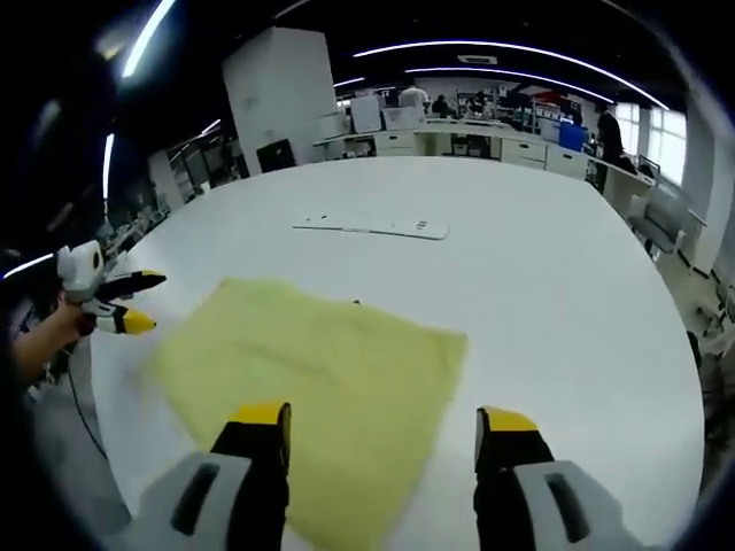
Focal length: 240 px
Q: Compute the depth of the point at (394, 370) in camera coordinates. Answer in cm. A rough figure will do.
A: Approximately 19 centimetres.
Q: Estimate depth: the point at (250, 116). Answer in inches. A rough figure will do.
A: Approximately 82 inches.
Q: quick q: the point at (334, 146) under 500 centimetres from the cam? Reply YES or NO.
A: YES.
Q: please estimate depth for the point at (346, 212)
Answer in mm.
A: Approximately 457 millimetres.
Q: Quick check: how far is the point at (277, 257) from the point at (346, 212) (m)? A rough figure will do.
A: Approximately 0.17 metres.
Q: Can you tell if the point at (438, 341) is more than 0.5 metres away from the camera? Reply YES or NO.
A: NO.
